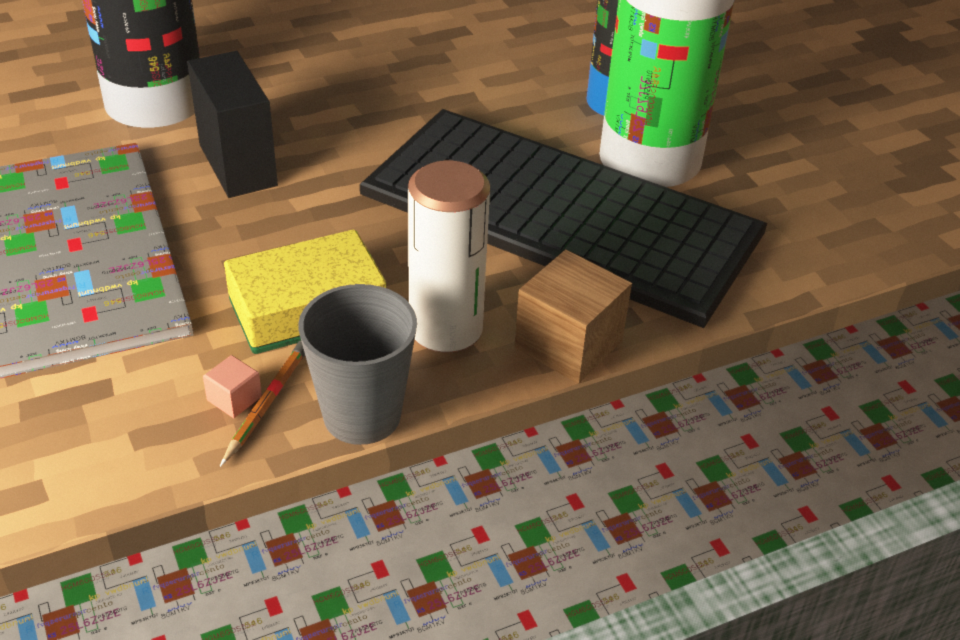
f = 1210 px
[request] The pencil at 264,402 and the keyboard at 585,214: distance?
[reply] The keyboard at 585,214 lies at a distance from the pencil at 264,402 of about 30.3 cm.
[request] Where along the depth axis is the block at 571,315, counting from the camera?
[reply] The camera's distance to the block at 571,315 comes out to 80.7 cm.
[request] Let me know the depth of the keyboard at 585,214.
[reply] Measured from the camera, the keyboard at 585,214 is 95.0 cm away.
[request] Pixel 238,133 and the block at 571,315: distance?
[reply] Between pixel 238,133 and the block at 571,315, the distance is 31.6 cm.
